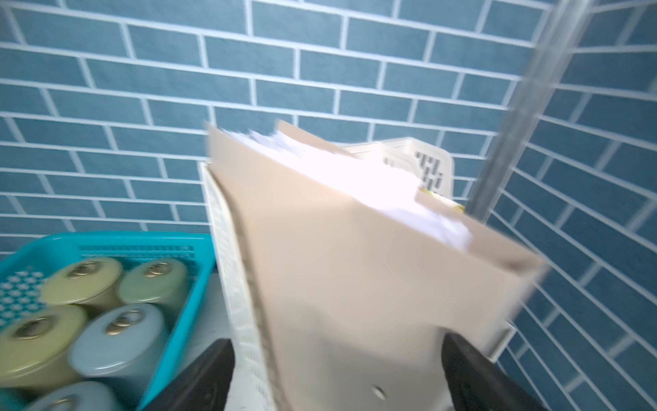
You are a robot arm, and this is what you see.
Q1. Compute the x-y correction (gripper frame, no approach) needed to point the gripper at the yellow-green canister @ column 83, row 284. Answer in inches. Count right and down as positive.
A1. -13.6, 5.5

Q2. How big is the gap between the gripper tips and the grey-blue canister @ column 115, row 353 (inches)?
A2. 12.1

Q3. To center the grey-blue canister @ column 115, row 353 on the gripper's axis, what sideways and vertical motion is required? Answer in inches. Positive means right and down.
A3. -9.6, 6.3

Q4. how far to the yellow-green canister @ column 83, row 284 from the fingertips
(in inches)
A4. 16.2

